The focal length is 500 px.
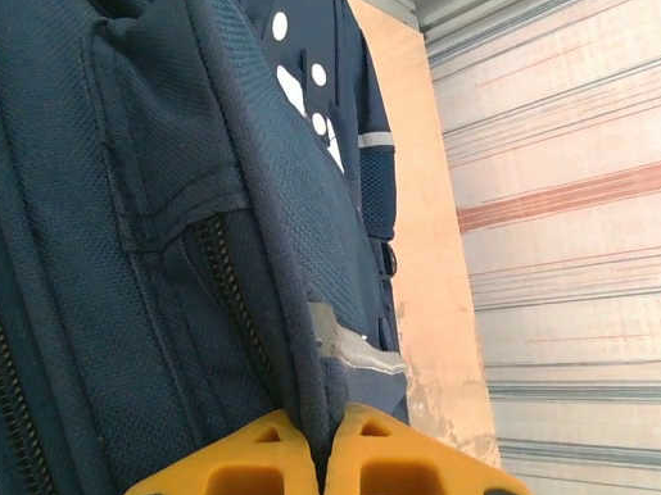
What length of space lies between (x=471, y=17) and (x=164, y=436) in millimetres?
668

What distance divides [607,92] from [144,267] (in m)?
0.601

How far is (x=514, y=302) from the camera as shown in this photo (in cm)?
63.0

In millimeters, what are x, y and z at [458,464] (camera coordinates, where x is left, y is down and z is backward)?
(-18, 30, -70)

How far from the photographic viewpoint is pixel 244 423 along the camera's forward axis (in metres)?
0.092

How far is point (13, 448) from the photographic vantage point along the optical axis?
0.091 meters

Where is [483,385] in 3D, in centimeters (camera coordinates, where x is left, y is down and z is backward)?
(-17.4, 15.7, -57.2)

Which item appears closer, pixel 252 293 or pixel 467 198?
pixel 252 293

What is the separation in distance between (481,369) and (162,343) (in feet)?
1.770

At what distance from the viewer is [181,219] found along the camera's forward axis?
0.089 metres

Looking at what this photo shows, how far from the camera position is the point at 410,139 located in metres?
0.535

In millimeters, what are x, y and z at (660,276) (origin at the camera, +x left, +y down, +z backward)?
(-350, 31, -536)

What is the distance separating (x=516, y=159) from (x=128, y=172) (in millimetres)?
595

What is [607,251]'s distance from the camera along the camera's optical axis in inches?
22.22

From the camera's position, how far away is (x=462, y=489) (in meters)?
0.063

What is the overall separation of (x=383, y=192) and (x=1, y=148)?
0.997 feet

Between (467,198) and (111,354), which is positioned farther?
(467,198)

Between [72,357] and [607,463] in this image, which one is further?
[607,463]

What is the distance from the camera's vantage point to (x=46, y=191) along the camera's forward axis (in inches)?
3.63

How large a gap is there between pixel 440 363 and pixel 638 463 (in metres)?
0.266

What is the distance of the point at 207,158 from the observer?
0.279 ft
